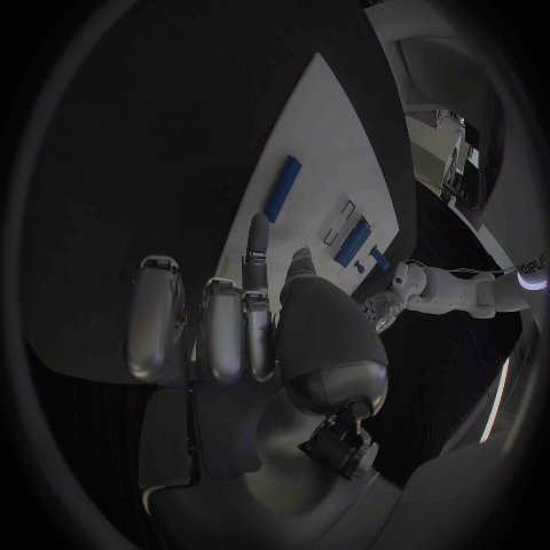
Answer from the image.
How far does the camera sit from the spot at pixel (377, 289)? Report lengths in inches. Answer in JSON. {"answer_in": 20.8}
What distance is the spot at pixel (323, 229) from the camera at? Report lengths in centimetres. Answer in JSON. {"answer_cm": 19.7}
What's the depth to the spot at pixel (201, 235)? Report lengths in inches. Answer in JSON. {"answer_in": 5.5}
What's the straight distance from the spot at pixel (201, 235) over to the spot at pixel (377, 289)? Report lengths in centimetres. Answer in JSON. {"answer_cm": 62.8}
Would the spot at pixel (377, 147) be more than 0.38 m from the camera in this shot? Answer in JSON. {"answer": false}
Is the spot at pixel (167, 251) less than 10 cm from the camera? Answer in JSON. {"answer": false}
